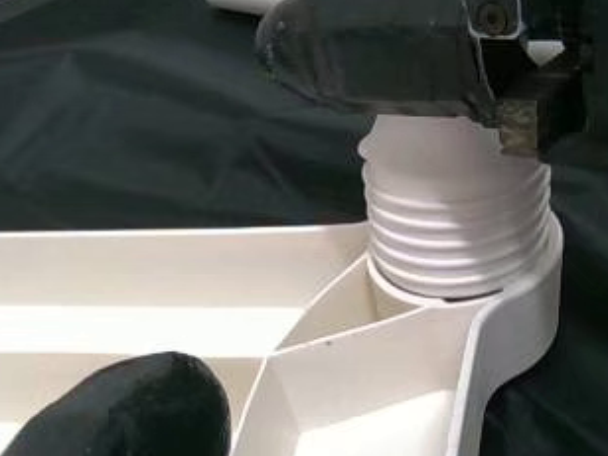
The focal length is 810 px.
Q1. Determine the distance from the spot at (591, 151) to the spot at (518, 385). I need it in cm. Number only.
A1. 8.7

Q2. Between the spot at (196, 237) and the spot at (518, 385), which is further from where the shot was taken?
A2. spot at (196, 237)

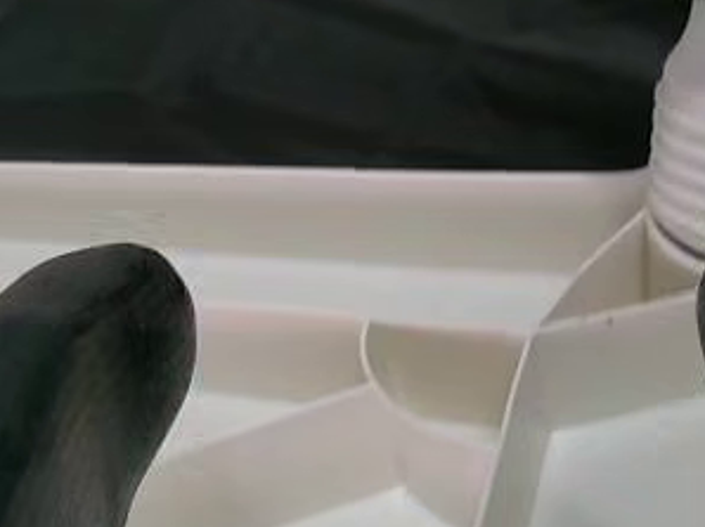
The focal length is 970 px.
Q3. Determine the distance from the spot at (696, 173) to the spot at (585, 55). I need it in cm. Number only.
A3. 14.1

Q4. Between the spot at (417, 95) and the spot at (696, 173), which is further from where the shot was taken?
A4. spot at (417, 95)

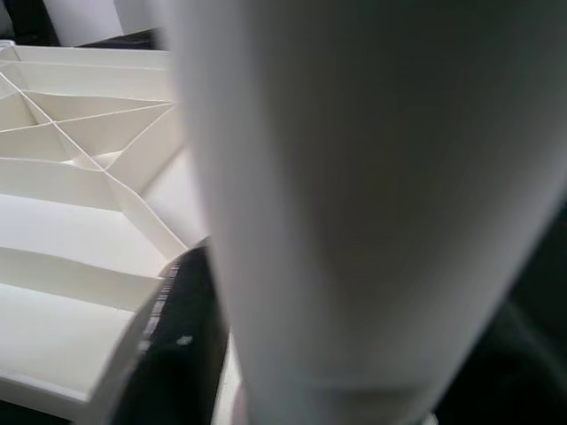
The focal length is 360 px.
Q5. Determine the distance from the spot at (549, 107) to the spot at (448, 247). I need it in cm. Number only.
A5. 2.2

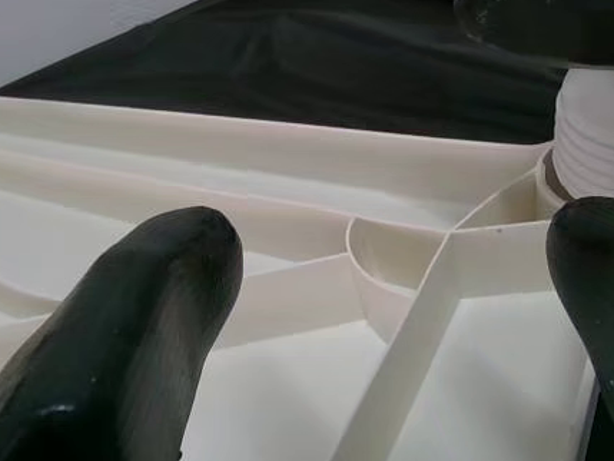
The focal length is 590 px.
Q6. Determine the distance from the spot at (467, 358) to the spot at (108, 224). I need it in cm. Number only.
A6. 18.7

